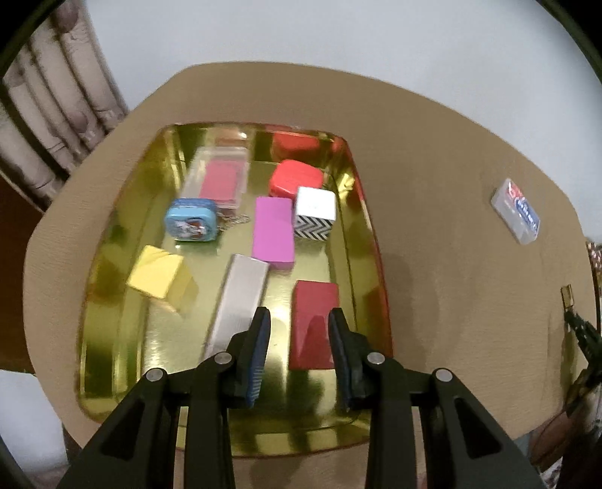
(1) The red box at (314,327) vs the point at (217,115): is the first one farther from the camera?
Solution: no
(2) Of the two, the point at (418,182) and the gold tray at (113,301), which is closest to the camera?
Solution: the gold tray at (113,301)
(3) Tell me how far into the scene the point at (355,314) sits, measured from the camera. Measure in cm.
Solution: about 16.9 cm
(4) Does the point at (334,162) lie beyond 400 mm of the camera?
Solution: no
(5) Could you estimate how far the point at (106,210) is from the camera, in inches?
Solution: about 7.5 in
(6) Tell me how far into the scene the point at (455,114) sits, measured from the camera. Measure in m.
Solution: about 0.320 m
